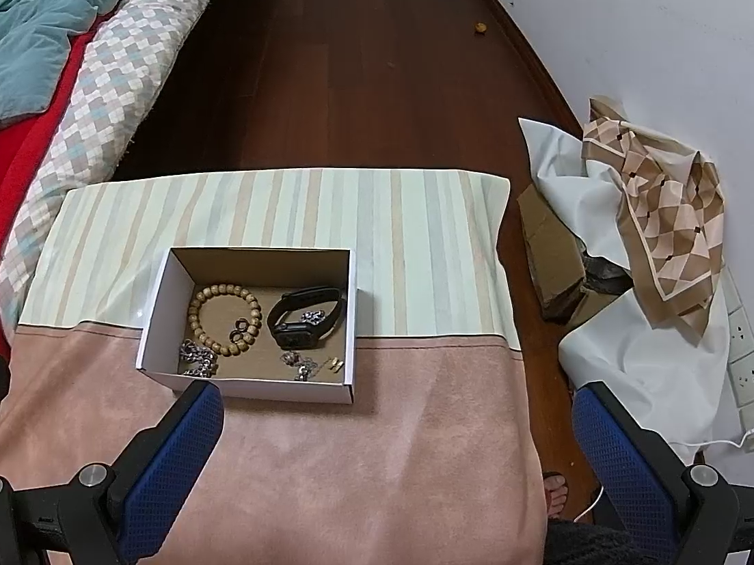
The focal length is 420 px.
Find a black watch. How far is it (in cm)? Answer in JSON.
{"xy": [291, 335], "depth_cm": 36.2}
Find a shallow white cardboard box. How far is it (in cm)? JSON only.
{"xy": [162, 331], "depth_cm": 33.3}
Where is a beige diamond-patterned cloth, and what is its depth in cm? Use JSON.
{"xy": [671, 208], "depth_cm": 65.4}
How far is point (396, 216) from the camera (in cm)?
46.8
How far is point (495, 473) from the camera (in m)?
0.332
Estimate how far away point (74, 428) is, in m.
0.312
